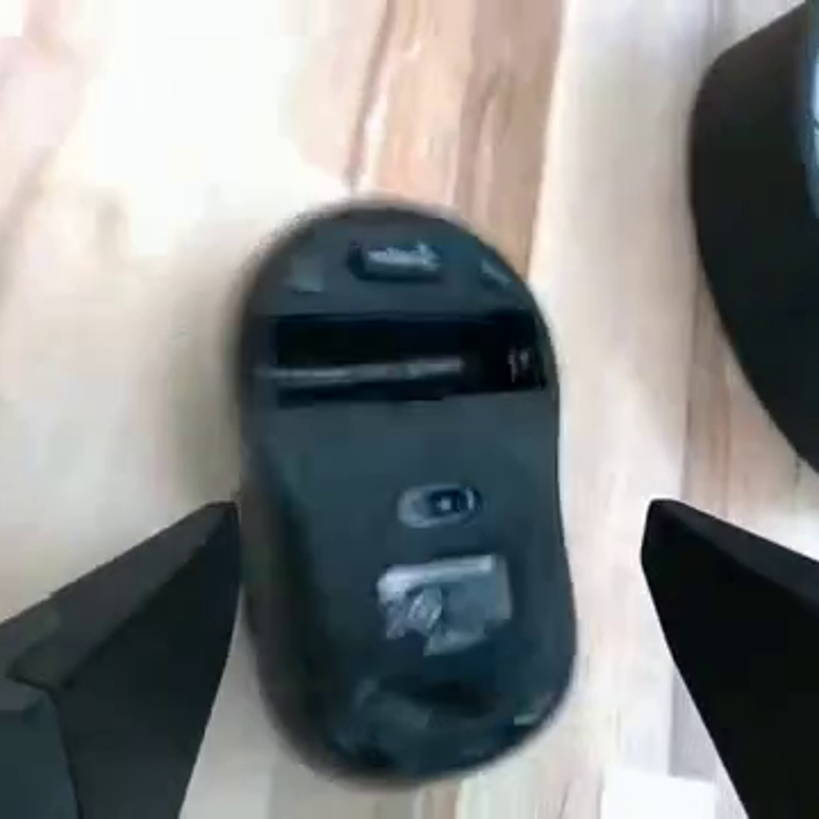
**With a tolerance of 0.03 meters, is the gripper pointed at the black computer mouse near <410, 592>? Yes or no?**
yes

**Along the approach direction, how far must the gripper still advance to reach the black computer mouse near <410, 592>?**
approximately 0.008 meters

